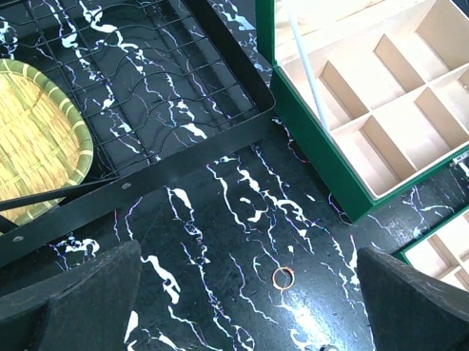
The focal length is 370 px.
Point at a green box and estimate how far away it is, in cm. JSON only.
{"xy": [361, 178], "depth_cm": 33.5}
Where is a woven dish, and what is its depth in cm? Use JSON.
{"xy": [20, 138], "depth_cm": 35.1}
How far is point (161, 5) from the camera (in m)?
0.458
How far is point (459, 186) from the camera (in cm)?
41.1
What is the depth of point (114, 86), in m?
0.416
